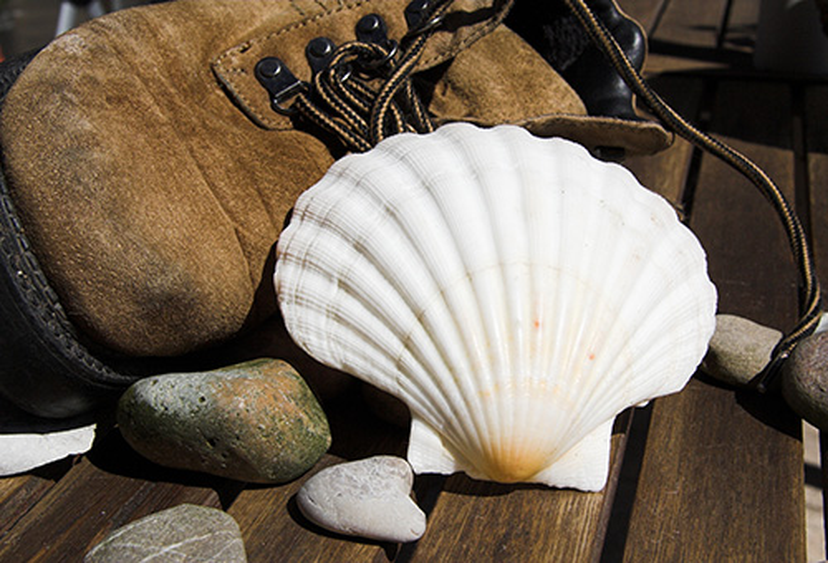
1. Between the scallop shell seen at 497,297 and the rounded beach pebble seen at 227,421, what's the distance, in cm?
About 7.9 cm apart.
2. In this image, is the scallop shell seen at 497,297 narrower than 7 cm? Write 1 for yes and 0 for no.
0
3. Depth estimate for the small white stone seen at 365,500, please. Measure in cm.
It's 30.8 cm away.
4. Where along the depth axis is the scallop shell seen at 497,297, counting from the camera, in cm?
I'd say 31.6 cm.
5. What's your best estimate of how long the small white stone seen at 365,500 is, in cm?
It's 3.4 cm long.
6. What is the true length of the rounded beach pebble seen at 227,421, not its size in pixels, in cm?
around 5.7 cm
